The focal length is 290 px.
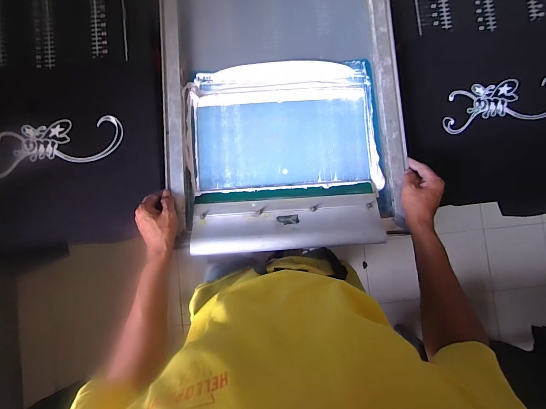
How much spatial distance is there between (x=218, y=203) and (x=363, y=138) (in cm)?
31.8

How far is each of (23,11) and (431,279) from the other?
94.9 centimetres

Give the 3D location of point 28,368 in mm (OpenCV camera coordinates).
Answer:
(-1045, 704, 1260)

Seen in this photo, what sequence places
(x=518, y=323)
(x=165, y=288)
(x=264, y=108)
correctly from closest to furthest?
(x=165, y=288) → (x=264, y=108) → (x=518, y=323)

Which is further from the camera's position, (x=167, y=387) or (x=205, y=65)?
(x=205, y=65)

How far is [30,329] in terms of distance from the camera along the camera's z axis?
4.225 feet

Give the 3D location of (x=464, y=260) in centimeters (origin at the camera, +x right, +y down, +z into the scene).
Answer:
(91.6, 27.0, 140.9)

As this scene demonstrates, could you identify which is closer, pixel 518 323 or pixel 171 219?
pixel 171 219

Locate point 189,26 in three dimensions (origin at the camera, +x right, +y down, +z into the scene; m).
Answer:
(-0.174, -0.372, 0.614)

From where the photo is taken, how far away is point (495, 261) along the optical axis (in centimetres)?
135.2

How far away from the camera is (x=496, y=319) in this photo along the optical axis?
1.28m

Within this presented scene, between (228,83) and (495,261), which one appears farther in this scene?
(495,261)

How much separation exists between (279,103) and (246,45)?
14.8 centimetres

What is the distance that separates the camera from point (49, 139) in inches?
23.72

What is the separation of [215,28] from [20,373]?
5.160 feet

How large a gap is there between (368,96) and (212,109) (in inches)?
12.65

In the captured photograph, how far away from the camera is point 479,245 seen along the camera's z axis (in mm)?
1387

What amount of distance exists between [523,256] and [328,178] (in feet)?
4.29

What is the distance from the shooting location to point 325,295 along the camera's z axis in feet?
1.23

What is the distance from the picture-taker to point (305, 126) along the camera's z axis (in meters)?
0.59

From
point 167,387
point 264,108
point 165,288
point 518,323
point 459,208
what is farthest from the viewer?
point 459,208

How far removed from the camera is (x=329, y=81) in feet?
2.00

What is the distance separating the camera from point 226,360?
275mm
